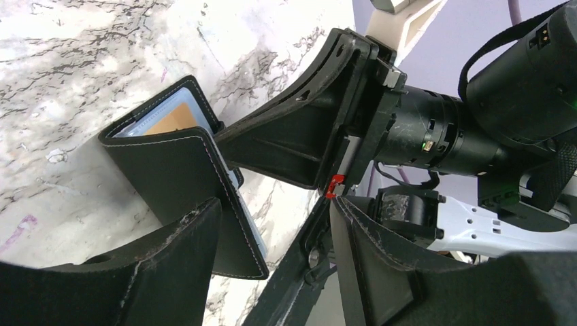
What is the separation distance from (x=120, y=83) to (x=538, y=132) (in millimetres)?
240

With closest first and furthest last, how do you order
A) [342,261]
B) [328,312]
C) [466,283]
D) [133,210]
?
1. [466,283]
2. [342,261]
3. [133,210]
4. [328,312]

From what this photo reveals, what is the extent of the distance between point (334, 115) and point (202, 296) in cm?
12.5

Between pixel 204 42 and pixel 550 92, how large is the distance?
22.0 cm

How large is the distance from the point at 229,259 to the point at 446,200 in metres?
0.313

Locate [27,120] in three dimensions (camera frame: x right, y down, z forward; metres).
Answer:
(-0.122, -0.021, 0.135)

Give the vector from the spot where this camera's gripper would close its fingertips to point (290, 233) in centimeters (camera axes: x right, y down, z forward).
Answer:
(0.6, 6.2, 20.6)

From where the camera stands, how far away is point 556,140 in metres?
0.182

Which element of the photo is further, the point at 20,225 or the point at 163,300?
the point at 20,225

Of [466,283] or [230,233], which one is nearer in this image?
[466,283]

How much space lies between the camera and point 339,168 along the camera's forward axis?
0.190m

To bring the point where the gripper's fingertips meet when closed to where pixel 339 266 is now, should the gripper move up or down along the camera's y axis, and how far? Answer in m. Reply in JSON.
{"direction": "down", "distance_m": 0.023}

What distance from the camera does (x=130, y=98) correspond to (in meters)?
0.177

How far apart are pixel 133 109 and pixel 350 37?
136mm

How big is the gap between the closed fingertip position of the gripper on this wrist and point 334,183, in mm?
60

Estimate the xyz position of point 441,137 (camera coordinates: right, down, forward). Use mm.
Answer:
(99, -19, 193)

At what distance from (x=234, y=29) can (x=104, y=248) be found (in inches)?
7.77

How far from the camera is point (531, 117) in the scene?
0.517 feet

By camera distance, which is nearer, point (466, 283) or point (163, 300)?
point (466, 283)

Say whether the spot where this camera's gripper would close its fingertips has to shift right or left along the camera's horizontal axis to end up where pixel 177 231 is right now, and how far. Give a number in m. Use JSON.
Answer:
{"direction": "left", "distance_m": 0.030}

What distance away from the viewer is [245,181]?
278 millimetres

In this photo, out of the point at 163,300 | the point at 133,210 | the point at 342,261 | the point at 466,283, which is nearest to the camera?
the point at 466,283

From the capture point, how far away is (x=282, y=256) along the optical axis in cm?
34.2

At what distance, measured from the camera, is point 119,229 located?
0.174 m

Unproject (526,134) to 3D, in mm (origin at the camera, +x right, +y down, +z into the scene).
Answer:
(135, -18, 167)

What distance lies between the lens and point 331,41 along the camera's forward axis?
18.9 centimetres

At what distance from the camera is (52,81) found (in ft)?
0.468
